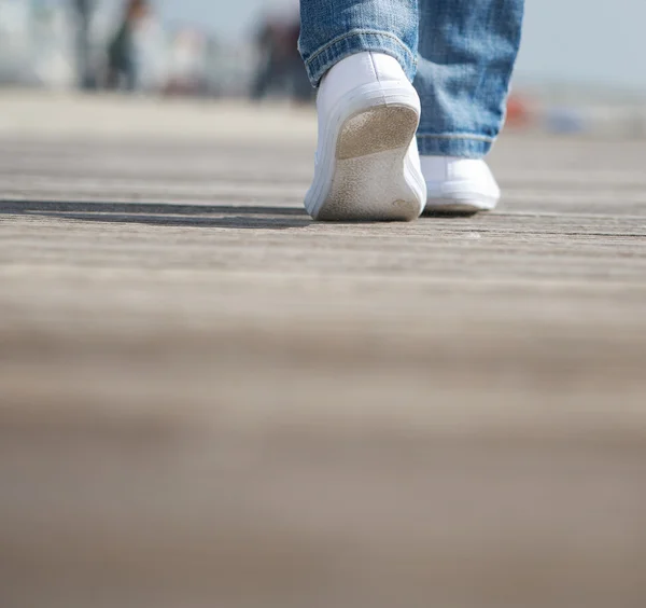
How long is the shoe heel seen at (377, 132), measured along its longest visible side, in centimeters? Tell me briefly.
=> 7.0 cm or so.
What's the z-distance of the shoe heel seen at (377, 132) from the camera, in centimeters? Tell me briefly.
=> Maybe 118.6 cm.
